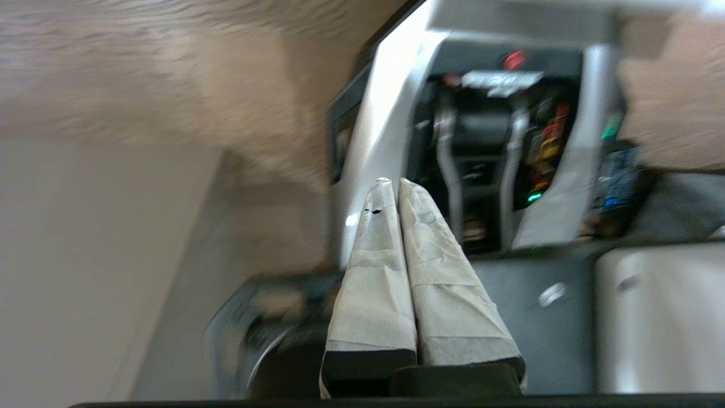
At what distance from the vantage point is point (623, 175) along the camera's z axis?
3.504ft

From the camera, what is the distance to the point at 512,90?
2.098 feet

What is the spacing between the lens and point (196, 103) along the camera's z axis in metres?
0.821

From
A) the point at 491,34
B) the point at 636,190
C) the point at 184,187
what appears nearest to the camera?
the point at 491,34

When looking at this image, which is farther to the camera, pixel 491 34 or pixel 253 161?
pixel 253 161

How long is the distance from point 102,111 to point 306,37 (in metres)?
0.480

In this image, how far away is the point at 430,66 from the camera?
586 millimetres

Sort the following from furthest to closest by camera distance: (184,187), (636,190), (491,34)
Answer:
(636,190)
(184,187)
(491,34)

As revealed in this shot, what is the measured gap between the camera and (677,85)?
940 mm

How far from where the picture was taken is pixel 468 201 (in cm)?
74.9

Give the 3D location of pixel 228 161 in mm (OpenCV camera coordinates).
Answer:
(-333, -119, 913)

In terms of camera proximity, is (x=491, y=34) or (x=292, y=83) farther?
(x=292, y=83)

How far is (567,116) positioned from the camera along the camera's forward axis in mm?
687

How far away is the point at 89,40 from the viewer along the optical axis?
728 millimetres

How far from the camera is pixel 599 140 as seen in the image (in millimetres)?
722

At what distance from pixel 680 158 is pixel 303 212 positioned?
1.120 metres

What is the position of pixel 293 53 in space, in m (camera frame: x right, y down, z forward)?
(-0.149, -0.336, 0.790)

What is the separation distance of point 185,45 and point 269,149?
27.9 centimetres

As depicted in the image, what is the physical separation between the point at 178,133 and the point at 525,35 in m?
0.746

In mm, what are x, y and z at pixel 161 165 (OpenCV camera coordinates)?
(-451, -99, 824)

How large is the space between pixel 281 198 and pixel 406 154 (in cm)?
44.0

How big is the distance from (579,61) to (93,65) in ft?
3.070

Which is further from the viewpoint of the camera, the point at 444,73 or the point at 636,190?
the point at 636,190
